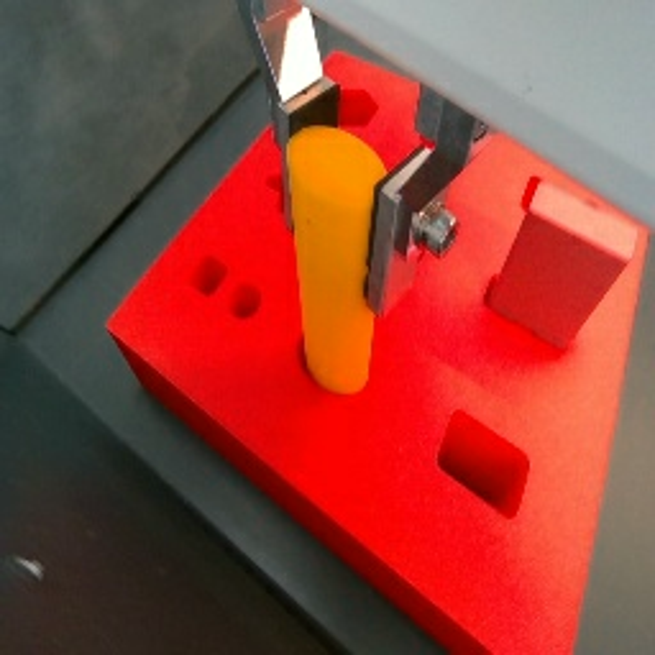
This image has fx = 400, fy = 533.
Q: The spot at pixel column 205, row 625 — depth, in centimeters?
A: Approximately 13.5 cm
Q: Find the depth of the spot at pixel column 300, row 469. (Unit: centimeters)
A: Approximately 17.2 cm
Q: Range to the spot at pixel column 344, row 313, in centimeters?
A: Approximately 14.4 cm
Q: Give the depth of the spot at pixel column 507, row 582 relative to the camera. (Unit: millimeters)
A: Approximately 152 mm
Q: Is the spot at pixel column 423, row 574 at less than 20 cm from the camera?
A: Yep
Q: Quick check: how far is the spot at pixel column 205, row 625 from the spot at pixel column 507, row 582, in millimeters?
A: Approximately 112 mm
